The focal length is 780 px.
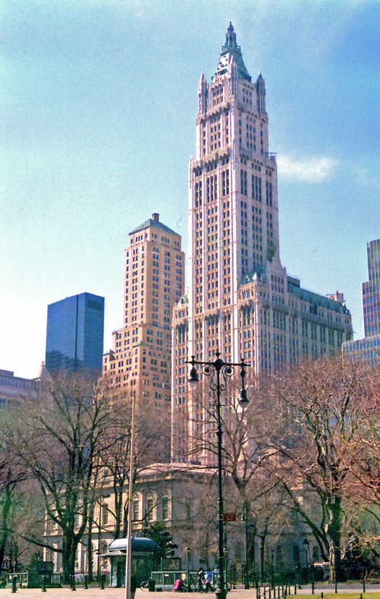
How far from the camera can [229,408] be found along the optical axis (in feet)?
234

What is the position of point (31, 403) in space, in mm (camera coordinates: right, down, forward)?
(-13759, 9015, 67625)

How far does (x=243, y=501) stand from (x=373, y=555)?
36.2 feet

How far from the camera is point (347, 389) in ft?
202

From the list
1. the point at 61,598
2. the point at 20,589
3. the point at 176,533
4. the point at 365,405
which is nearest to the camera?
the point at 61,598

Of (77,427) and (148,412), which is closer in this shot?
(77,427)

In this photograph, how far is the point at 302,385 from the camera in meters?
63.4

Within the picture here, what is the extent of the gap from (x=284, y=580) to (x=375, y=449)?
19615mm

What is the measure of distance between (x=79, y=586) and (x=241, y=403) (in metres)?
34.4

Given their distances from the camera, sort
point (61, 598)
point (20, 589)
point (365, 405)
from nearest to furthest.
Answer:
point (61, 598) < point (365, 405) < point (20, 589)

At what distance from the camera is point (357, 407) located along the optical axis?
5400 cm

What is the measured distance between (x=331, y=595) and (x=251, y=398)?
29012 mm

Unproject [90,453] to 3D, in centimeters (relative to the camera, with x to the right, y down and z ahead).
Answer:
(-909, 1407, 7094)

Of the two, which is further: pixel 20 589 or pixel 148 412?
pixel 148 412

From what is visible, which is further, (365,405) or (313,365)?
(313,365)

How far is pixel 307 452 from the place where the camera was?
57.9m

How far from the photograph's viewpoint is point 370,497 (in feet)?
132

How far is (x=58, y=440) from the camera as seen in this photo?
2662 inches

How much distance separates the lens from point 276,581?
56.0m

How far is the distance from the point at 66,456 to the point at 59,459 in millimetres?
1725

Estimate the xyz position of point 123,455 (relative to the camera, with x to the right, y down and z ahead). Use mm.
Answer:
(-6421, 15040, 75125)

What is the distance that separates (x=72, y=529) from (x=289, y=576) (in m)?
19.9

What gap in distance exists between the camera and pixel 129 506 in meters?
43.9
